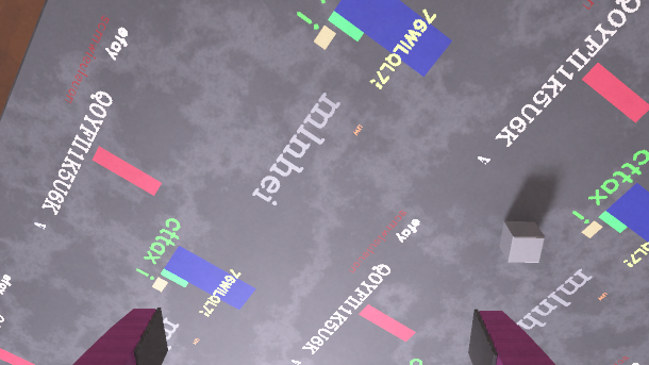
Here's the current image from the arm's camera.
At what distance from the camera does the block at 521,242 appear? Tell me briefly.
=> Somewhere near 263 mm.
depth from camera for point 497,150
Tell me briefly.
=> About 259 mm from the camera.
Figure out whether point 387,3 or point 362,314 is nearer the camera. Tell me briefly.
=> point 387,3
